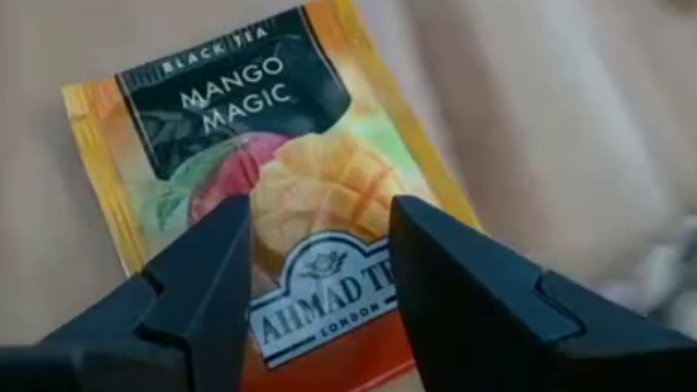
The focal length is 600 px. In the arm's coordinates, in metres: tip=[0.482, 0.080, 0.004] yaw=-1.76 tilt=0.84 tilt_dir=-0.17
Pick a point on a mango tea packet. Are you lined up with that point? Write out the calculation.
Mango tea packet: at (263, 182)
Going straight down, the gripper lands at: (330, 229)
Offset right in the picture ≈ -0.013 m
Offset up in the picture ≈ 0.010 m
Picture right, in the arm's axes = (cos(yaw), sin(yaw)) = (cos(-1.76), sin(-1.76)) = (-0.188, -0.982)
Picture up, in the arm's axes = (-sin(yaw), cos(yaw)) = (0.982, -0.188)
Move = offset right × picture right + offset up × picture up = -0.013 × (-0.188, -0.982) + 0.010 × (0.982, -0.188) = (0.012, 0.011) m
Target = tip + move = (0.482, 0.080) + (0.012, 0.011) = (0.494, 0.091) m
Distance to move = √(0.012² + 0.011²) = 0.016 m
Lined up (within 0.02 m)? 0.016 < 0.02, so yes
